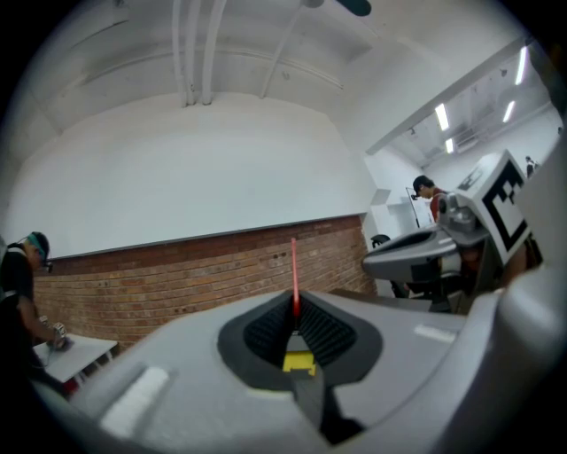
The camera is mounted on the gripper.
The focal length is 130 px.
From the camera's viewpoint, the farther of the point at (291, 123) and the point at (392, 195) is the point at (392, 195).
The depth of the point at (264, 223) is 2.9 ft.
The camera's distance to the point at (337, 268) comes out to 3.9 ft.
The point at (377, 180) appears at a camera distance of 4.2 ft.
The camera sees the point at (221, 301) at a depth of 2.5 ft.
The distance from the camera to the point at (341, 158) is 4.6 ft.
